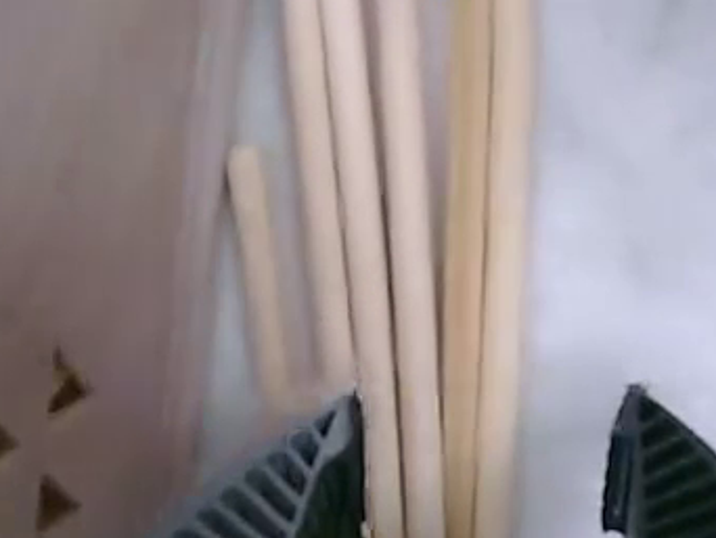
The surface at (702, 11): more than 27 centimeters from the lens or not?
Nope

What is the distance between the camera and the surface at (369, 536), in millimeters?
Around 153 millimeters

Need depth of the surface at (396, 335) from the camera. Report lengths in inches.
Around 5.8 inches

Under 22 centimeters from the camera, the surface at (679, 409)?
Yep

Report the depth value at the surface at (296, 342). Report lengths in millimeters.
Around 152 millimeters

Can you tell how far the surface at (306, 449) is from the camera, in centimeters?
Around 12.3 centimeters

